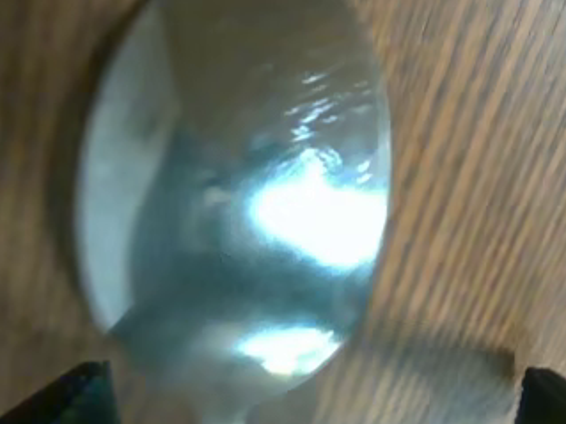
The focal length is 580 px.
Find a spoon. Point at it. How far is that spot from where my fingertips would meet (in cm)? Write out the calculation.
Where the fingertips would meet: at (309, 393), depth ≈ 9.5 cm
Spoon: at (235, 158), depth ≈ 8.2 cm
Forward = object depth - fingertip depth = 8.2 - 9.5 = -1.3 cm
Right of the fingertips ≈ -1.0 cm
Down from the fingertips ≈ -3.8 cm
Total distance = sqrt(forward^2 + right^2 + down^2) = sqrt((-1.3)^2 + (-1.0)^2 + (-3.8)^2) = 4.1 cm
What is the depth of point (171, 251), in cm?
8.5
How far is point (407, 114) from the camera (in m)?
0.085
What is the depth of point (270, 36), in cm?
7.9
